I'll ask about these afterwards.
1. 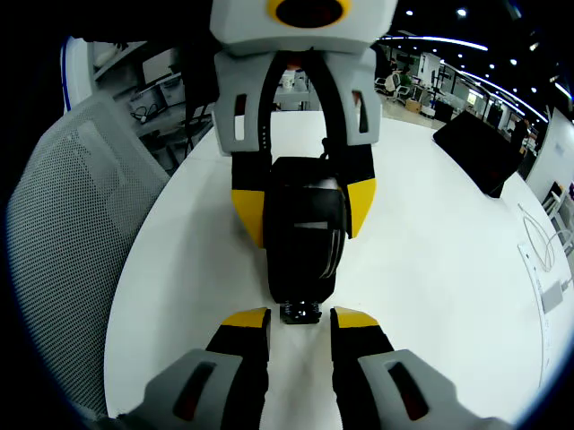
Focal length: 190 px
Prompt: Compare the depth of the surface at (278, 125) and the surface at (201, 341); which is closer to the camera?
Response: surface at (201, 341)

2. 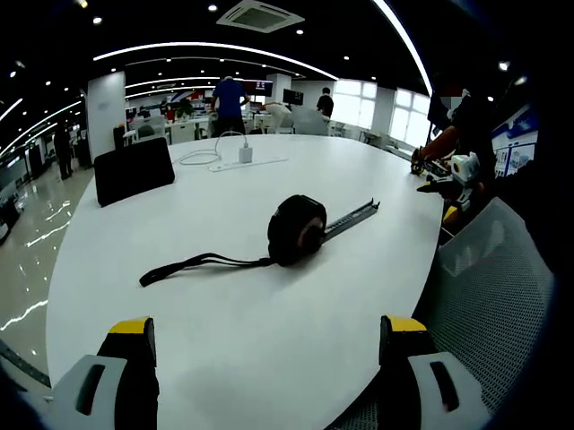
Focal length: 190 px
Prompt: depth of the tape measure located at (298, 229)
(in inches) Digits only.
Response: 9

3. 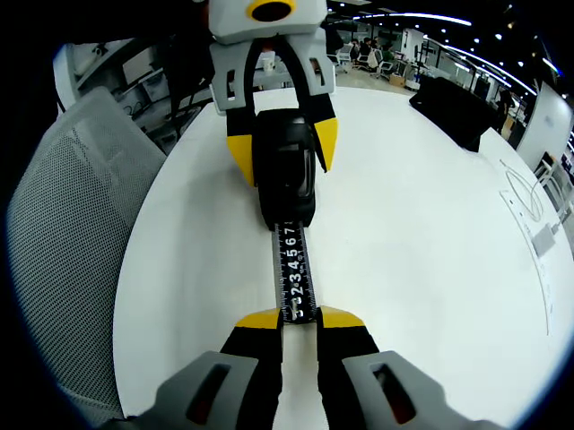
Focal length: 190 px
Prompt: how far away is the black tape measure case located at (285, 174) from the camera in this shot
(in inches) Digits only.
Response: 5

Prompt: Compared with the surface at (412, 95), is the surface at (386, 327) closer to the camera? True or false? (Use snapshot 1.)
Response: true

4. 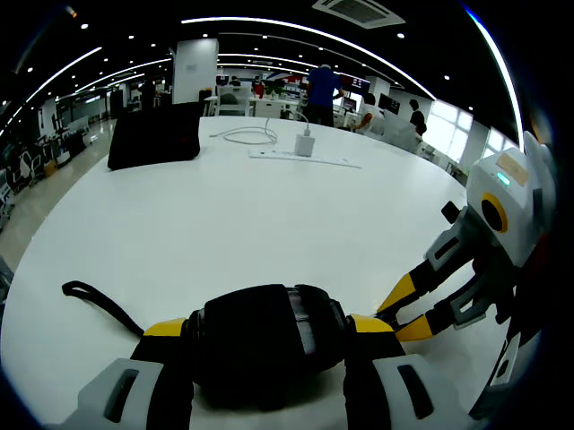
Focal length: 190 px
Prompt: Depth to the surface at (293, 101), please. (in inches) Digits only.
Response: 118

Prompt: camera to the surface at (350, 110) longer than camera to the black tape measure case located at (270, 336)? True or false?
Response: true

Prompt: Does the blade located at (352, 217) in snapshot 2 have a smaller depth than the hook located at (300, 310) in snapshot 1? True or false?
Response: false

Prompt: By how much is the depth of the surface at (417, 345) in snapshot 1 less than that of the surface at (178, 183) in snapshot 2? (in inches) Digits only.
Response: 14

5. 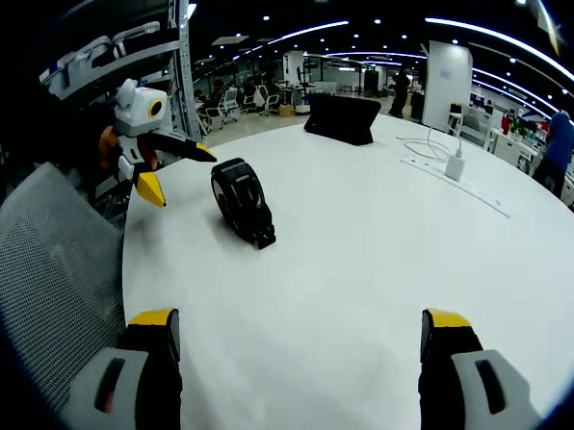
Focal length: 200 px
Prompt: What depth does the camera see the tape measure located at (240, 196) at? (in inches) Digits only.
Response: 9

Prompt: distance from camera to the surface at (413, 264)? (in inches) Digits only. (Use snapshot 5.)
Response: 8

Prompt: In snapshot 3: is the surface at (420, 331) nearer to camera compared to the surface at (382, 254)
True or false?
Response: true

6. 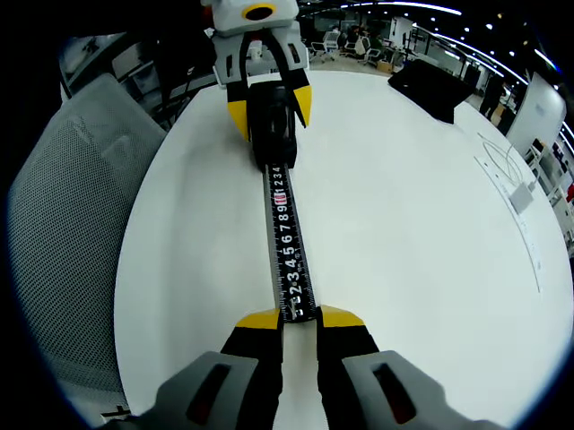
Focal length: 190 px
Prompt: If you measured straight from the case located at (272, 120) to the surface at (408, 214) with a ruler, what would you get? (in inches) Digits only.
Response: 6

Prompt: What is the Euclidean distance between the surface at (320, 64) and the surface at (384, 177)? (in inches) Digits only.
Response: 166

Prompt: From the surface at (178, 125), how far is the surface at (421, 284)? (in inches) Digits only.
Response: 18

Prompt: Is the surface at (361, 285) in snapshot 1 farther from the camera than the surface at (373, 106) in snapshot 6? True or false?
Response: false

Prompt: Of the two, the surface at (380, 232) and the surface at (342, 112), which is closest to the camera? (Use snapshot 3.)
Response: surface at (380, 232)

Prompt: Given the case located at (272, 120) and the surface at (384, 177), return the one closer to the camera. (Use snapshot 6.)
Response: case located at (272, 120)

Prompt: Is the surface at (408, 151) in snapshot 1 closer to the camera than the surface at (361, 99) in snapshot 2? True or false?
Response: true

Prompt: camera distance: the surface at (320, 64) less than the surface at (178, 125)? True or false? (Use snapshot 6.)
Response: false

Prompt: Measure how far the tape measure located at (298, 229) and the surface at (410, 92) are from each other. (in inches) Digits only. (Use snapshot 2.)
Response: 245

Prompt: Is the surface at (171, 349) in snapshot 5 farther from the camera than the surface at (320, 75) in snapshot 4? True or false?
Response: false

